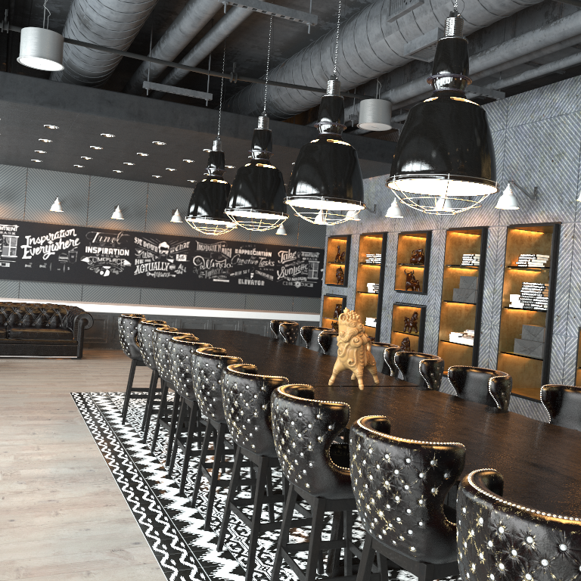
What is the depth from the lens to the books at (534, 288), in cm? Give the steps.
Edge pixels: (521, 288), (548, 288)
Actual size across the view ~ 29.1 cm
Size in pixels = 548 - 521 = 27 px
Focal length ~ 670 px
Distance from the camera = focal length * actual size / size in pixels = 670 * 29.1 / 27 = 722.1 cm
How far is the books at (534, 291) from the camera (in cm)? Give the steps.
Edge pixels: (520, 291), (548, 290)
Actual size across the view ~ 30.2 cm
Size in pixels = sqrt((548 - 520)**2 + (291 - 290)**2) = 28 px
Distance from the camera = focal length * actual size / size in pixels = 670 * 30.2 / 28 = 722.6 cm
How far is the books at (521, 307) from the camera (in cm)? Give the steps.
Edge pixels: (508, 306), (533, 307)
Actual size across the view ~ 26.5 cm
Size in pixels = sqrt((533 - 508)**2 + (307 - 306)**2) = 25 px
Distance from the camera = focal length * actual size / size in pixels = 670 * 26.5 / 25 = 710.2 cm
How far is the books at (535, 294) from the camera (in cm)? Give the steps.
Edge pixels: (521, 297), (548, 296)
Actual size across the view ~ 28.9 cm
Size in pixels = sqrt((548 - 521)**2 + (297 - 296)**2) = 27 px
Distance from the camera = focal length * actual size / size in pixels = 670 * 28.9 / 27 = 717.1 cm
